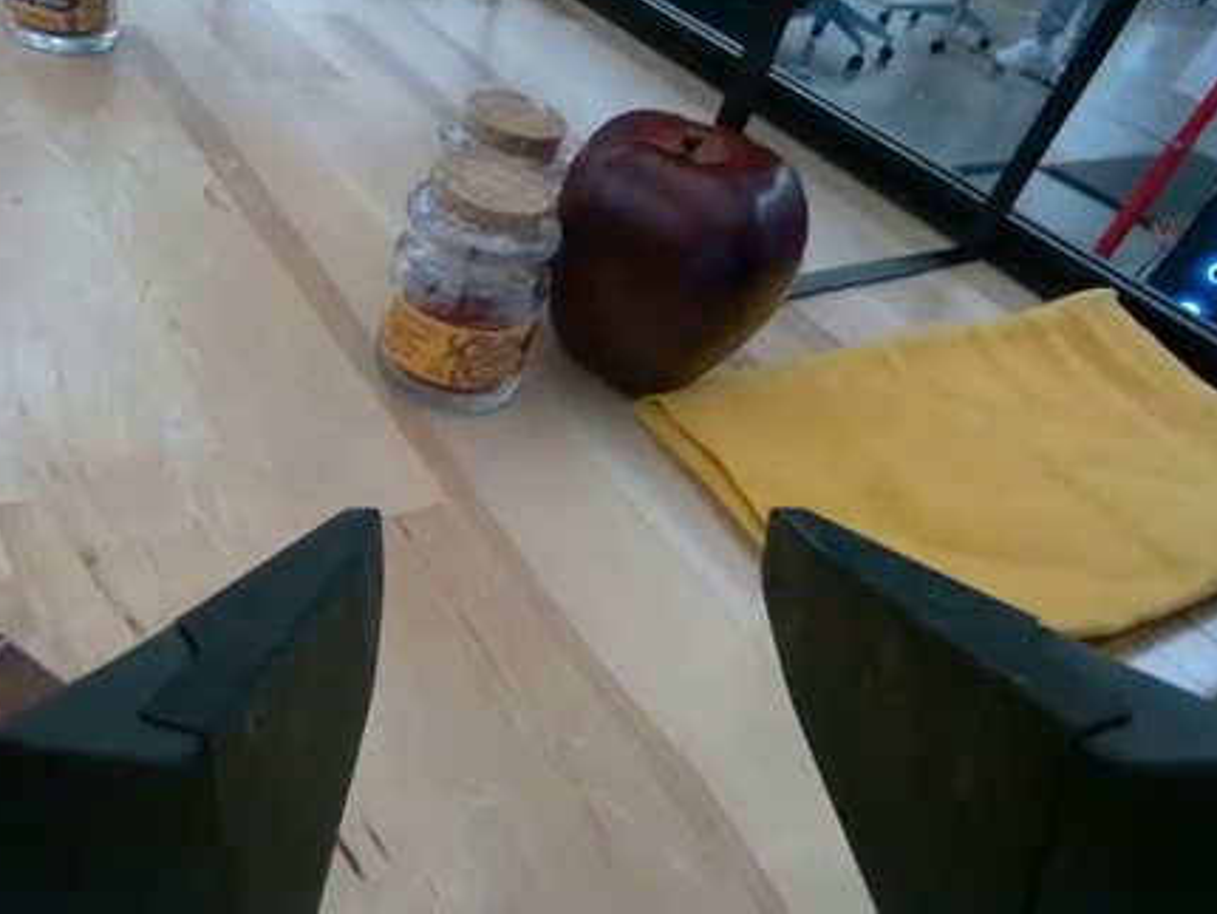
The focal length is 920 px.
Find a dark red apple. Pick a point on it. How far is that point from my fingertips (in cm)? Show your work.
Where the fingertips would meet: at (585, 556), depth ≈ 10.9 cm
Dark red apple: at (683, 196), depth ≈ 22.7 cm
Forward = object depth - fingertip depth = 22.7 - 10.9 = 11.8 cm
Right of the fingertips ≈ 3.6 cm
Down from the fingertips ≈ -6.9 cm
Total distance = √(forward² + right² + down²) = √(11.8² + 3.6² + (-6.9)²) = 14.1 cm
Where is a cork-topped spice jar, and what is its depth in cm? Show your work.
Position in the image: (508, 125)
Opposite edges: (460, 116), (565, 139)
Size in pixels = √((565 - 460)² + (139 - 116)²) = 107 px
True size ≈ 3.0 cm
Depth = focal length · true size / size in pixels = 920 · 3.0 / 107 = 25.8 cm
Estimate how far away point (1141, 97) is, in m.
3.552
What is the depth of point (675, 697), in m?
0.191
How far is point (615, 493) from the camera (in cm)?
23.6
